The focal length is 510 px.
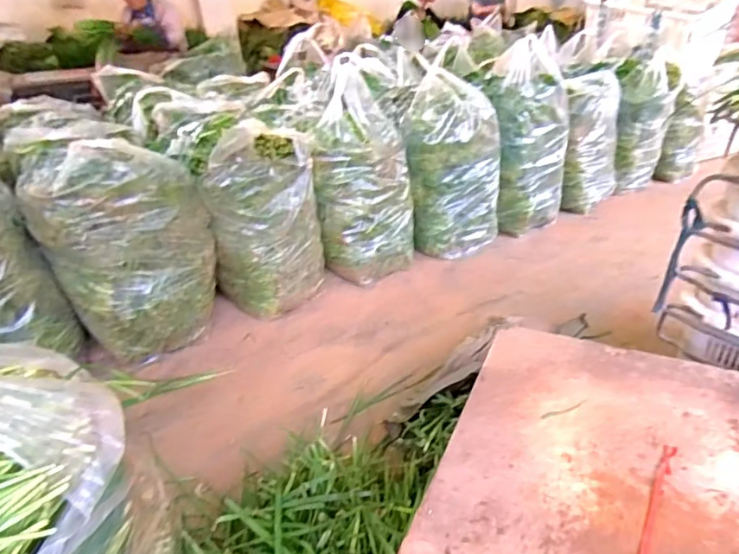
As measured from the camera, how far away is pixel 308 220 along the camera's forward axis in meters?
1.429

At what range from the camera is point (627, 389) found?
2.071ft

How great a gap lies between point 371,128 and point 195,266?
63.5 cm

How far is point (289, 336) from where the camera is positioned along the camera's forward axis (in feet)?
4.538

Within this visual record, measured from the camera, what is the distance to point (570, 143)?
6.096 ft

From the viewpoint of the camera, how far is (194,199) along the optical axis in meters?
1.322

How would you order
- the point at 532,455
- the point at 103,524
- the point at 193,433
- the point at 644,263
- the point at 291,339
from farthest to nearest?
the point at 644,263, the point at 291,339, the point at 193,433, the point at 532,455, the point at 103,524

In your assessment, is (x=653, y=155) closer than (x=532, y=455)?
No

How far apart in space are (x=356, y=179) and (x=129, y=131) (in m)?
0.661

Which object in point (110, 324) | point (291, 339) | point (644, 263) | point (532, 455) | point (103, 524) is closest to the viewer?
point (103, 524)

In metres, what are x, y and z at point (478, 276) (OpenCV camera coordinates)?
(0.358, -0.001, 1.636)

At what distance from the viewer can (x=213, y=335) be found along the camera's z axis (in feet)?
4.708

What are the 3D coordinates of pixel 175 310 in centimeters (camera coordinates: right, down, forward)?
(-47.0, 8.6, 129.0)

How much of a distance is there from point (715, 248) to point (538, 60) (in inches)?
43.85

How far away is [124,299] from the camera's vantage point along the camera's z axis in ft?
4.087

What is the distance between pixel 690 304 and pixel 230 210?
102.0cm

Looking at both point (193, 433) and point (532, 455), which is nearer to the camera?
point (532, 455)

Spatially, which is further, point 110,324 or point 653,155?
point 653,155

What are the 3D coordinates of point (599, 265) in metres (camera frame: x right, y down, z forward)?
(0.770, -0.037, 1.642)

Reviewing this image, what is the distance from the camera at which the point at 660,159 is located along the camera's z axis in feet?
7.208

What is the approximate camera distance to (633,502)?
0.484 meters

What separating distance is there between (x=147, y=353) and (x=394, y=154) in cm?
87.4

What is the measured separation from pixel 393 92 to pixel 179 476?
129.1cm
